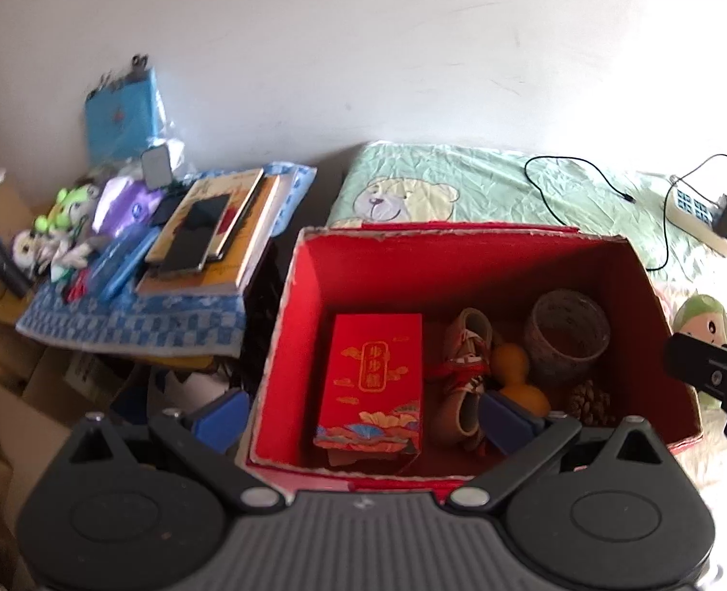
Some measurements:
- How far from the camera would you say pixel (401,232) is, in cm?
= 28
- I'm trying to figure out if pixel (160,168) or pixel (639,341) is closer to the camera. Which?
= pixel (639,341)
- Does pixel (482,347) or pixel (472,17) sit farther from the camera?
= pixel (472,17)
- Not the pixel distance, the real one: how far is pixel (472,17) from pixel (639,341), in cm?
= 52
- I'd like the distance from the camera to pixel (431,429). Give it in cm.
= 28
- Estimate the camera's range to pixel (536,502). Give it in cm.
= 5
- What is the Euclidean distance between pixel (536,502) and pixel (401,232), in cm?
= 24
